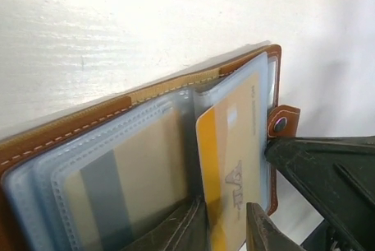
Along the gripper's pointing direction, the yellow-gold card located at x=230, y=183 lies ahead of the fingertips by 0.015 m.
